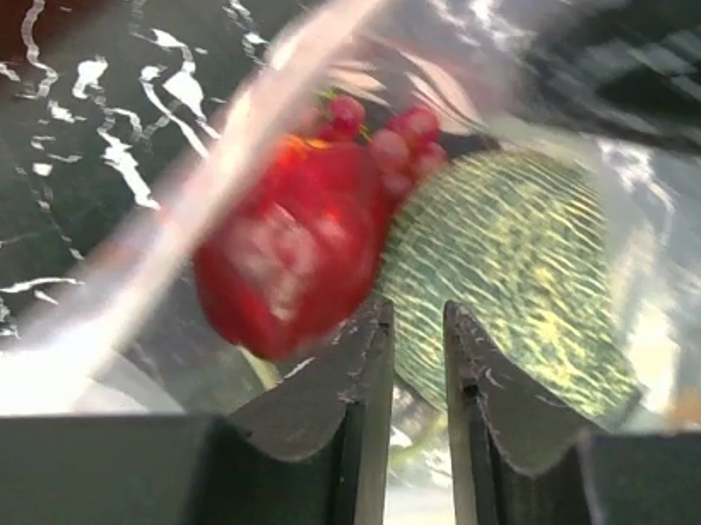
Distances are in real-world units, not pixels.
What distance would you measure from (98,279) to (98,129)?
0.077 metres

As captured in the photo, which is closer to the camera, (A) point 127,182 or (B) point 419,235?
(B) point 419,235

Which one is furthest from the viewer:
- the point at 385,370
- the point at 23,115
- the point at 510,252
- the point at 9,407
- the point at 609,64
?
the point at 23,115

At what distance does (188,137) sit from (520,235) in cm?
20.0

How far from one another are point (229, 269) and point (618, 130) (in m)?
0.174

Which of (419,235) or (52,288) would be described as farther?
(52,288)

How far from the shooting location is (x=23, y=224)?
344 millimetres

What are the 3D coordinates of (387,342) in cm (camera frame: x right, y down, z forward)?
(0.7, 1.5, 12.3)

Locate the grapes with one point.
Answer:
(383, 144)

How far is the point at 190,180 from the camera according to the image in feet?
1.145

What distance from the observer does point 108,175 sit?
0.348 meters

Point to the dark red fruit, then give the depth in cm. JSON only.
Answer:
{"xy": [288, 260], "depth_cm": 23.6}

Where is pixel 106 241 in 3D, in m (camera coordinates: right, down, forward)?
(-0.119, -0.011, 0.344)

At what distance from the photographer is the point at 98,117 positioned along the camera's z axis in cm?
35.3

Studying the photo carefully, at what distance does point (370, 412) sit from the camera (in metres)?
0.092

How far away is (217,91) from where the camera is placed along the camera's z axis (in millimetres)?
356

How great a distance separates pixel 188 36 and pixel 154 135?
0.057 metres

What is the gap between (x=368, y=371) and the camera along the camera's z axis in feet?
0.338

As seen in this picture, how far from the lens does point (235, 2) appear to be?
363mm
